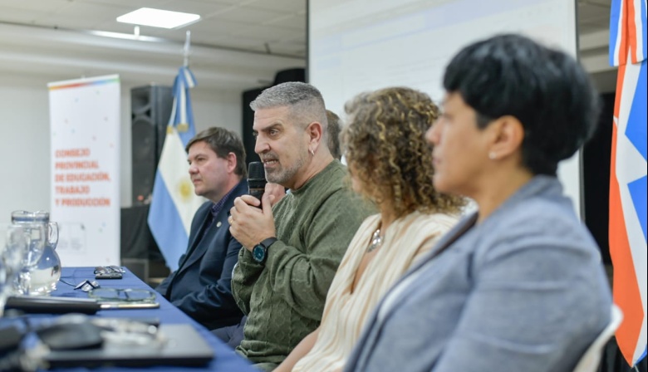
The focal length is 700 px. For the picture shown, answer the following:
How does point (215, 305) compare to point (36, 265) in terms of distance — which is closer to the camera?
point (36, 265)

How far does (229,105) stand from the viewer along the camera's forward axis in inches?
335

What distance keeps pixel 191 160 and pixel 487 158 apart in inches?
100

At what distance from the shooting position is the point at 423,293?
0.98 m

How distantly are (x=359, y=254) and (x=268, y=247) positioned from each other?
40 centimetres

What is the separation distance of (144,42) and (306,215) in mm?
5272

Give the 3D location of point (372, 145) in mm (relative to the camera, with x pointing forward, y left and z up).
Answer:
(1459, -101, 84)

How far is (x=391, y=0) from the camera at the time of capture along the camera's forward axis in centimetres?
399

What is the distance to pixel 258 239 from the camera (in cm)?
187

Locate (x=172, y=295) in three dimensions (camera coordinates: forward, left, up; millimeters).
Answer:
(2836, 611, -440)

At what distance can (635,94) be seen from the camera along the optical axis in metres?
2.45

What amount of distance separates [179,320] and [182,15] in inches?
197

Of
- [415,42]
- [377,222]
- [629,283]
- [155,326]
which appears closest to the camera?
[155,326]

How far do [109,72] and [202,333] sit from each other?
20.6ft

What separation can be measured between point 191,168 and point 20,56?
12.9 feet

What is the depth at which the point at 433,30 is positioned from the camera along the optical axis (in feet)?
12.3

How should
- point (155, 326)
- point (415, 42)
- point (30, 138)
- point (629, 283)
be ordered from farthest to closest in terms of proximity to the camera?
point (30, 138) > point (415, 42) > point (629, 283) > point (155, 326)

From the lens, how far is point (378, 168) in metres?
1.45

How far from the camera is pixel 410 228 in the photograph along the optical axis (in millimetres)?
1386

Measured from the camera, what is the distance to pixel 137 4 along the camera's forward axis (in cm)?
566

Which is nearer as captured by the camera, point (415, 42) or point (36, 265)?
point (36, 265)

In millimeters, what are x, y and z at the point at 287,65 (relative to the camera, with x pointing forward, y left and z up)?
(7543, 388, 1296)

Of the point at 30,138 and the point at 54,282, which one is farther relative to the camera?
the point at 30,138
